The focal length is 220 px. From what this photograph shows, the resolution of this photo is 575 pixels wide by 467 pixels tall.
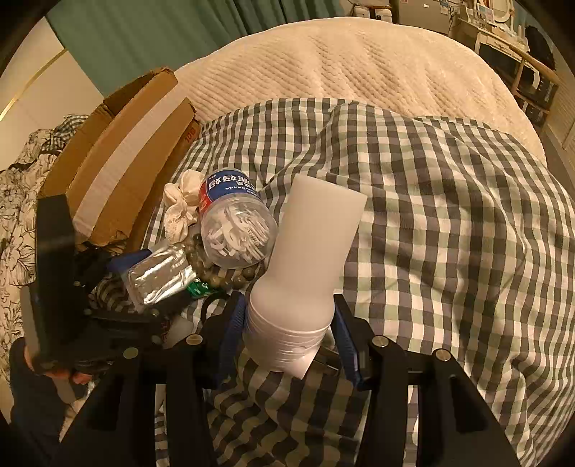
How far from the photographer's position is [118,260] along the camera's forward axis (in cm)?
18.7

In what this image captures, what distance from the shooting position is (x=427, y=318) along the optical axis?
4.58 inches

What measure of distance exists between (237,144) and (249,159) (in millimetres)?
33

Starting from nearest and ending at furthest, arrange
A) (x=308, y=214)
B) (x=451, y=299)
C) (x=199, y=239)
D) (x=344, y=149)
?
(x=308, y=214), (x=451, y=299), (x=344, y=149), (x=199, y=239)

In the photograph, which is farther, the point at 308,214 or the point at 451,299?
the point at 451,299

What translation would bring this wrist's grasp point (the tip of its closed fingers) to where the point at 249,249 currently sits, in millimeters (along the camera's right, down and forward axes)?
(-32, -30, 55)

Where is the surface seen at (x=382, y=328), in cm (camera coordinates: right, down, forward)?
(5.8, 5.2, 11.8)

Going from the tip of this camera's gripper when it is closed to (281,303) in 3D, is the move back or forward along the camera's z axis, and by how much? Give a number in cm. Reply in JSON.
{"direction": "back", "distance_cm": 3.7}

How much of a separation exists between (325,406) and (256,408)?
0.052 m

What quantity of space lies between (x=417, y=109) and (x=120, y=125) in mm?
391

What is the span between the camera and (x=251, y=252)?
186 millimetres

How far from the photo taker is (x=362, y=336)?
78 millimetres

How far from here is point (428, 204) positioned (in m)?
0.130

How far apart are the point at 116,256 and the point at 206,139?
0.225 metres

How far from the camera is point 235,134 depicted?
0.267 m

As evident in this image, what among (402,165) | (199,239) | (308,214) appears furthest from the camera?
(199,239)

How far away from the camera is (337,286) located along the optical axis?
0.482 ft

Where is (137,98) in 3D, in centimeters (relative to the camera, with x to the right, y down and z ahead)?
(-19.3, -18.5, 19.3)

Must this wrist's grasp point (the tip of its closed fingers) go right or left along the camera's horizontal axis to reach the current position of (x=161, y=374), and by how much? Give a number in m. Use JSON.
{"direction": "left", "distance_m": 0.044}

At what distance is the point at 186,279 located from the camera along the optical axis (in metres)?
0.196

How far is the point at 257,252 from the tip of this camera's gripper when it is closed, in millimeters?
70

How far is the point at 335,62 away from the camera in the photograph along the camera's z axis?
26.0cm

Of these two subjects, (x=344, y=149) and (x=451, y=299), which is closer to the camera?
(x=451, y=299)

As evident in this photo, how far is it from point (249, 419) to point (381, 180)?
0.632 ft

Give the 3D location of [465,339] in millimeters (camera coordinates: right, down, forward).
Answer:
(122, 67, 103)

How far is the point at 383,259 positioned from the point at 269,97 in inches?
11.03

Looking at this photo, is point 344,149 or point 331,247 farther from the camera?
point 344,149
